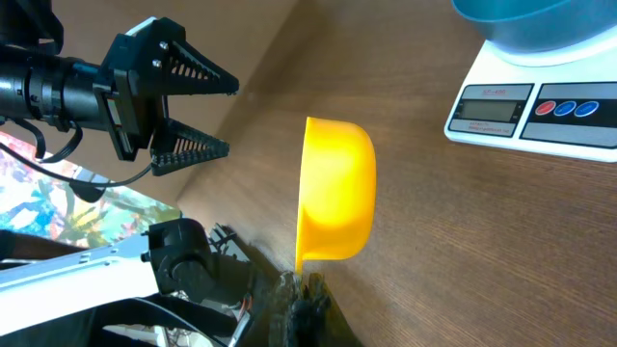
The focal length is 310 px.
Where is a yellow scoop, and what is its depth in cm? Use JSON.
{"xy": [339, 168], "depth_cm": 9.8}
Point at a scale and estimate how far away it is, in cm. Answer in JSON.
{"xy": [536, 102], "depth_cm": 28.3}
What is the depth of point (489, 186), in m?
0.299
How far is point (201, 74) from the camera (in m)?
0.259
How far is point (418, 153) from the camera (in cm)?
37.5
